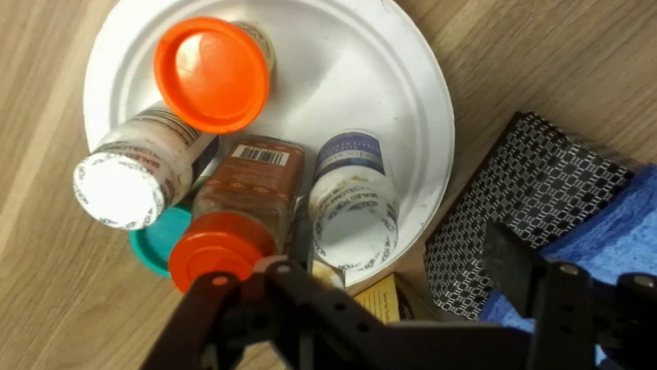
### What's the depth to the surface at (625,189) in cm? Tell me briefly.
The surface at (625,189) is at a depth of 16.8 cm.

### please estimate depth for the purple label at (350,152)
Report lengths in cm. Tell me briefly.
The z-distance from the camera to the purple label at (350,152) is 19.9 cm.

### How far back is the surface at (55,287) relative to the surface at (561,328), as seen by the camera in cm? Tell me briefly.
The difference in camera distance, the surface at (55,287) minus the surface at (561,328), is 23.0 cm.

